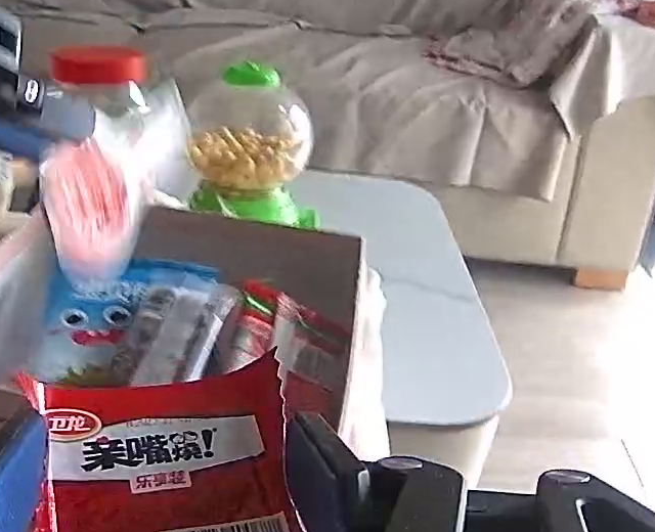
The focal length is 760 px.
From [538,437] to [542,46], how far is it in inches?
34.87

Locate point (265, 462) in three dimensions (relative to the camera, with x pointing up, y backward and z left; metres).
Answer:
(-0.037, -0.140, 0.011)

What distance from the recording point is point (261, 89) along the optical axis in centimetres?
47.6

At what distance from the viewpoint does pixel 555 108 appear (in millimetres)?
1648

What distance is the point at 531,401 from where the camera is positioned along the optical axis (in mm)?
1396

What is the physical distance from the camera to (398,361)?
709 millimetres

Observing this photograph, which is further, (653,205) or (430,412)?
(653,205)

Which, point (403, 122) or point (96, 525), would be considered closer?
point (96, 525)

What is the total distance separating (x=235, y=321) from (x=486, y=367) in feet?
1.287

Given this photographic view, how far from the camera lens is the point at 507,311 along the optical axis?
1.689 m

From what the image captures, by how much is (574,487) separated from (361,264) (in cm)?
32.7

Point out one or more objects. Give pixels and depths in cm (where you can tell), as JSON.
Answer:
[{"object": "cardboard box", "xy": [342, 293]}, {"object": "blue packet", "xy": [97, 318], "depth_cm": 37.2}, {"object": "jars", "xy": [245, 144], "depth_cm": 48.4}, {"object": "red-and-white spoon-shaped packet", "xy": [89, 211]}, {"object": "snack packet", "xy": [168, 482], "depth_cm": 13.4}]

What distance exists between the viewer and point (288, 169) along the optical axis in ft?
1.602

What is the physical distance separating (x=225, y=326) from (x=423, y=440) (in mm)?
309

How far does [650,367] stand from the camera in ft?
5.121

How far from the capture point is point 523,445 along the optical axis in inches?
50.39

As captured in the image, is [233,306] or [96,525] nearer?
[96,525]

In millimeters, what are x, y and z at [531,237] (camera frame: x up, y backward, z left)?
(64, -1771, -488)
